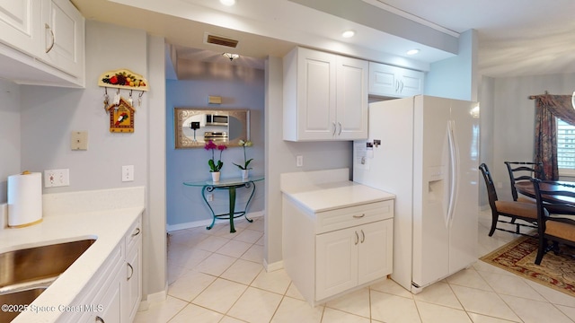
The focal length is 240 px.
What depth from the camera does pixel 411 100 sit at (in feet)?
6.72

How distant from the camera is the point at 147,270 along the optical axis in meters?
1.94

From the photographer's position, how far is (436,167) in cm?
207

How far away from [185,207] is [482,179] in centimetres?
539

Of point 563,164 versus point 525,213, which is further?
point 563,164

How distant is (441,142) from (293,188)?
1.44m

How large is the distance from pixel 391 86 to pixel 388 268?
1.92 m

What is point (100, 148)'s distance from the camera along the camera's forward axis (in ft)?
5.68

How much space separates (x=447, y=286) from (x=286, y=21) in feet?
9.07

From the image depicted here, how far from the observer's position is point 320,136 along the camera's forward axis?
7.44 feet

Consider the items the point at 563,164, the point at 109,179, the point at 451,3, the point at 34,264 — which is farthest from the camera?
the point at 563,164

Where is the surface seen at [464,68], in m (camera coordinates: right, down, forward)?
(1.95, -1.02, 2.60)

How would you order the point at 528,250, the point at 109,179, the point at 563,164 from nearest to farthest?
the point at 109,179 → the point at 528,250 → the point at 563,164

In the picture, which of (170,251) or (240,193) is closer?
(170,251)

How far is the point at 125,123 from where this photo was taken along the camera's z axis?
1776mm

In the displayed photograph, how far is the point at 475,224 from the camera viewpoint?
2404 mm

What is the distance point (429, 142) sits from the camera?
2010mm

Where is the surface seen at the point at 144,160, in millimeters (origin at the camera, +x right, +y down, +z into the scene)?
(-1118, -11, 1844)

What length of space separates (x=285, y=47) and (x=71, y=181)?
1.98m

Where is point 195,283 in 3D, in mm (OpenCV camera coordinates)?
(-878, 1169, 2254)

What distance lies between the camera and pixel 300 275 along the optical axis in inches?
82.2

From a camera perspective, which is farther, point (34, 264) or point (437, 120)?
point (437, 120)

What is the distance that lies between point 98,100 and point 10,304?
1.28m
